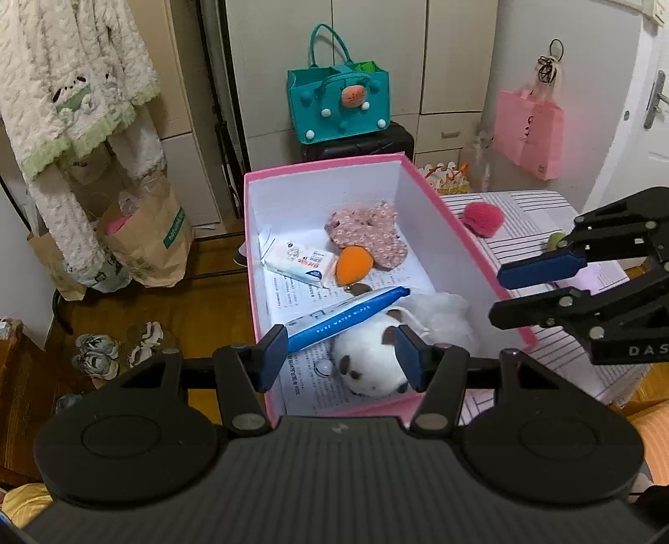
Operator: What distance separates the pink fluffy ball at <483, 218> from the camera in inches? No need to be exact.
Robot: 17
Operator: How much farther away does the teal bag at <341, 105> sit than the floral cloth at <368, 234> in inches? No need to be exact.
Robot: 18
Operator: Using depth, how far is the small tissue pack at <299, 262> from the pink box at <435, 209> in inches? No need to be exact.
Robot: 7
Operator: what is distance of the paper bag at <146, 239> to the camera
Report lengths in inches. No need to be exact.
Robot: 34
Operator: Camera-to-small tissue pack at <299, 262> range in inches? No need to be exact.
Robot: 15
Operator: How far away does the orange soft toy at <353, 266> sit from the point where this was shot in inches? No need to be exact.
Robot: 14
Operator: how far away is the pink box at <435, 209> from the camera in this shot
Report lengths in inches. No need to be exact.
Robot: 13
